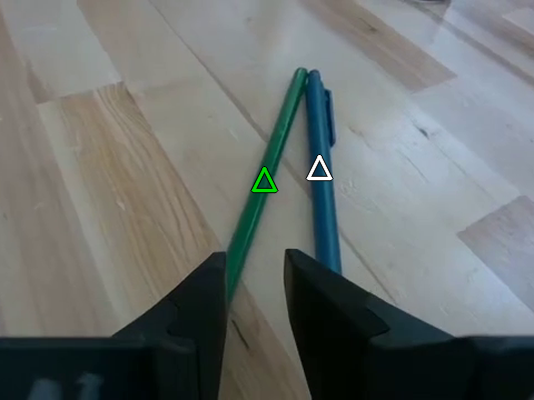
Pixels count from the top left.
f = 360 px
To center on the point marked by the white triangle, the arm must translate right.
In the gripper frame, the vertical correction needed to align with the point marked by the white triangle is 1.7 centimeters up.
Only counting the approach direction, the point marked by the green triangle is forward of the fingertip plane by 5.1 centimeters.
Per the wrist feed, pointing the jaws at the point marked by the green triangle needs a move up.
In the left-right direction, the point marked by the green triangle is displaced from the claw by 0.8 centimeters to the right.
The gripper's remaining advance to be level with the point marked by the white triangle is 5.7 centimeters.
